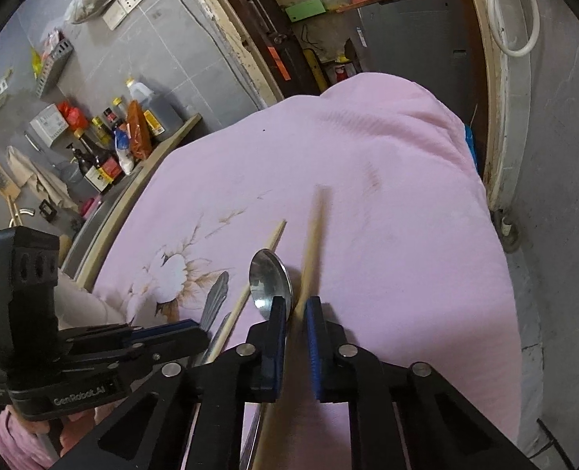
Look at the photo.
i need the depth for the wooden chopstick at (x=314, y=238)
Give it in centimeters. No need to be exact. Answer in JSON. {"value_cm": 16}
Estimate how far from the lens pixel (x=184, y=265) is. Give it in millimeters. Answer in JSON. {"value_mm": 205}
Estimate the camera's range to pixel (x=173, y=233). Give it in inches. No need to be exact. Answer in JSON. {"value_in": 10}
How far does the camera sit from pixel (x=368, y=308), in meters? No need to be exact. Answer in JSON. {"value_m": 0.11}
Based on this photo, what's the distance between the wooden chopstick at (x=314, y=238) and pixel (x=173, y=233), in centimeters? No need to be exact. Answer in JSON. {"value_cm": 17}
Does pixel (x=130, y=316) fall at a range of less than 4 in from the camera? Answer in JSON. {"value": false}
